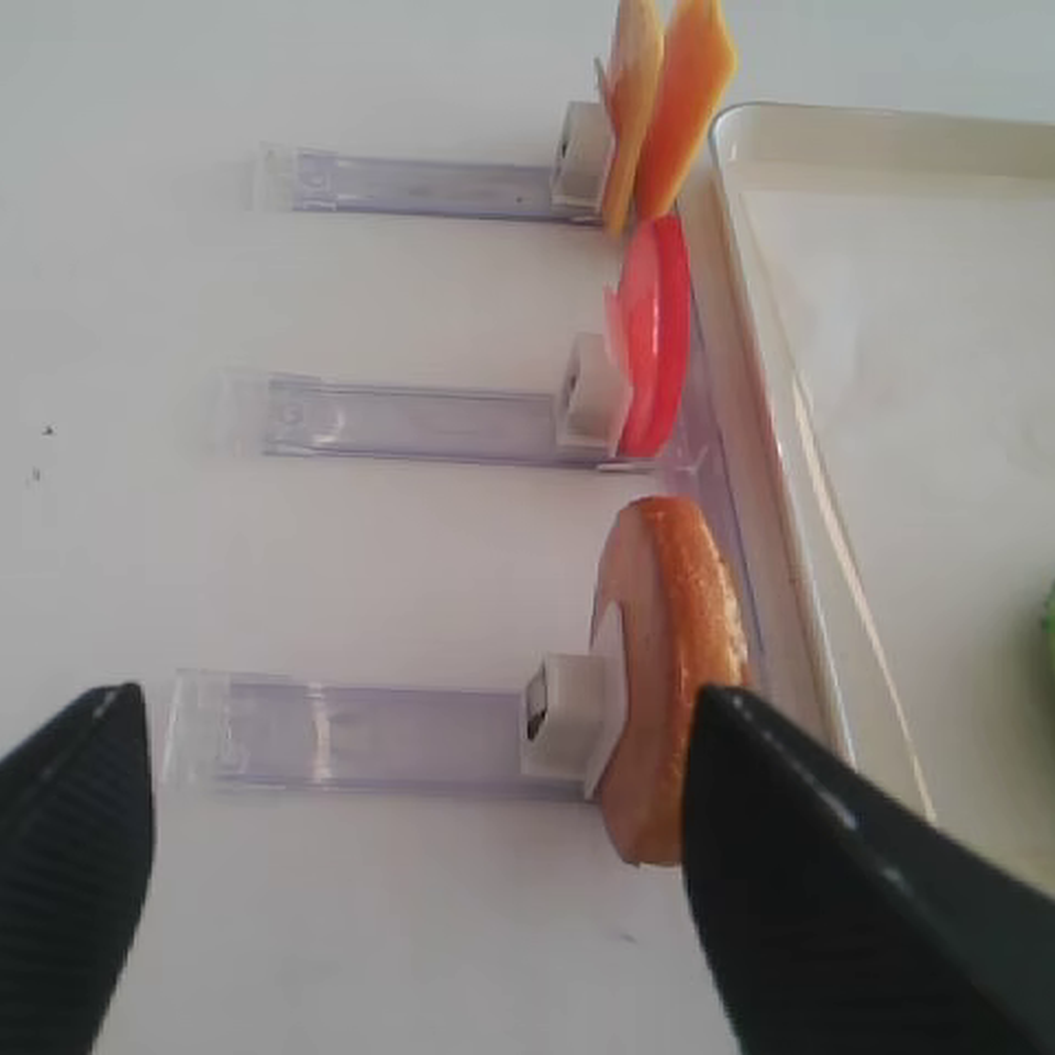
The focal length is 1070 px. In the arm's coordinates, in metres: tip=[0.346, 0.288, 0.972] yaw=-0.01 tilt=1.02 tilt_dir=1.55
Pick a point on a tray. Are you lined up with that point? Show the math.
Tray: at (924, 258)
Spot straight below the gripper: (398, 1053)
Gap right in the picture ≈ 0.230 m
Gap up in the picture ≈ 0.310 m
Picture right, in the arm's axes = (cos(yaw), sin(yaw)) = (cos(-0.01), sin(-0.01)) = (1.000, -0.010)
Picture up, in the arm's axes = (-sin(yaw), cos(yaw)) = (0.010, 1.000)
Move = gap right × picture right + gap up × picture up = 0.230 × (1.000, -0.010) + 0.310 × (0.010, 1.000) = (0.233, 0.308) m
Goal = tip + move = (0.346, 0.288) + (0.233, 0.308) = (0.579, 0.596) m
Distance to move = √(0.233² + 0.308²) = 0.386 m
Lined up (within 0.02 m)? 0.386 ≥ 0.02, so no
